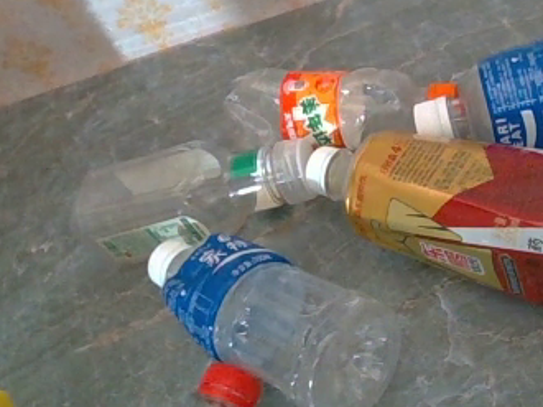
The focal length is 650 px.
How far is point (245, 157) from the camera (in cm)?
40.6
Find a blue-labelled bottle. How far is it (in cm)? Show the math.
Position in the image: (320, 340)
Edges: (245, 368), (296, 266)
Apparent span = √((296 - 245)² + (368 - 266)²) = 114 px
Real span ≈ 5.5 cm
Distance = focal length × real span / apparent span = 650 × 5.5 / 114 = 31.4 cm
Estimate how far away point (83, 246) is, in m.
0.49
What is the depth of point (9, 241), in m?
0.52
